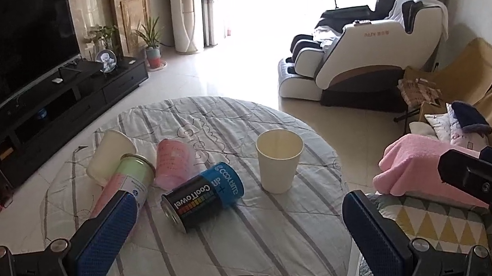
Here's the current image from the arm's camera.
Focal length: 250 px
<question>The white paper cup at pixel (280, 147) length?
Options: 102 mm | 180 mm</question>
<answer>102 mm</answer>
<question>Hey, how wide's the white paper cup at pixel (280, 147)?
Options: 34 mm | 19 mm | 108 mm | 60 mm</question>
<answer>60 mm</answer>
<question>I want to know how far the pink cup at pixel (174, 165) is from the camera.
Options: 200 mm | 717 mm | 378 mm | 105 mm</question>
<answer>378 mm</answer>
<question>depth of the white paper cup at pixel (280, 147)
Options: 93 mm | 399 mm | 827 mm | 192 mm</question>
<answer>399 mm</answer>
